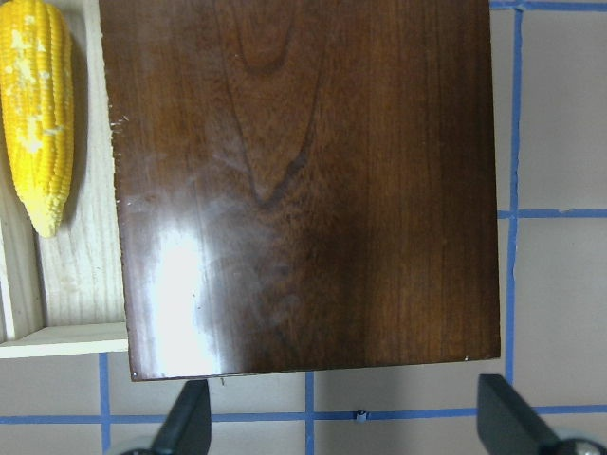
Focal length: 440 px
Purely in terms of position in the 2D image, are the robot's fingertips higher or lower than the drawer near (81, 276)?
lower
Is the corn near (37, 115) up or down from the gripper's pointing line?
up
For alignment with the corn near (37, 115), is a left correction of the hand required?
yes
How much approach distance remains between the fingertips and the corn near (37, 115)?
~0.184 meters
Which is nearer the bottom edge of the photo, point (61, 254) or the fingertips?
the fingertips
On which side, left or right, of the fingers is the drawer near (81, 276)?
left
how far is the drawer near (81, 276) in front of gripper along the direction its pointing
~0.230 meters
